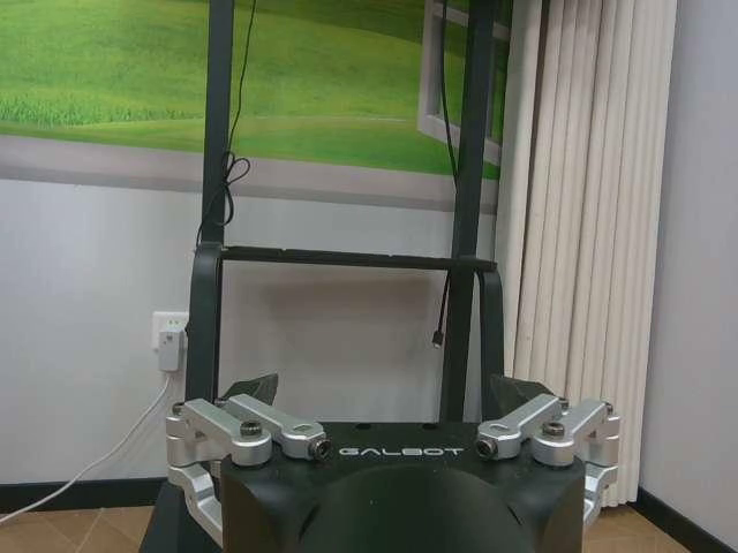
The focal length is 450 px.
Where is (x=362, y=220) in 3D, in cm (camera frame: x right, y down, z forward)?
(-0.2, -13.5, 102.3)

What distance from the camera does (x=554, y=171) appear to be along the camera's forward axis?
951mm

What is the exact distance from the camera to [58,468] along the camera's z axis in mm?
944

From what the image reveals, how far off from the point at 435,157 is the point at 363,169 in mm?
172

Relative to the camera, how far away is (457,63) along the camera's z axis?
102.6cm

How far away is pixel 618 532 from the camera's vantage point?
0.991 m

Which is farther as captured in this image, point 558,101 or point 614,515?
point 614,515

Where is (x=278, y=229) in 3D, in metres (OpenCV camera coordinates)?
(-0.186, -0.111, 0.990)

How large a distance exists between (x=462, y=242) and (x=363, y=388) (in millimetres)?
410

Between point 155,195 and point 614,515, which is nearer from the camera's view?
point 155,195

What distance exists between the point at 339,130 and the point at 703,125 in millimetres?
779

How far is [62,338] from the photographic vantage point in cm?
92.1

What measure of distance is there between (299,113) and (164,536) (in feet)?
2.782

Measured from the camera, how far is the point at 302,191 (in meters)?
0.990

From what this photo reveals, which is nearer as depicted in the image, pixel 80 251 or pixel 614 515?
pixel 80 251

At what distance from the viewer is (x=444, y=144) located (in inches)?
41.05

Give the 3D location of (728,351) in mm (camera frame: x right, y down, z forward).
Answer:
(729, 143, 893)

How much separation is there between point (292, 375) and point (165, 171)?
0.516m

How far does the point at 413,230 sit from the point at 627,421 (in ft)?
2.146

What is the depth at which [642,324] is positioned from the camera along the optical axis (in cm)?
102.5

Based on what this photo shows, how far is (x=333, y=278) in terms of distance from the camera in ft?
3.348
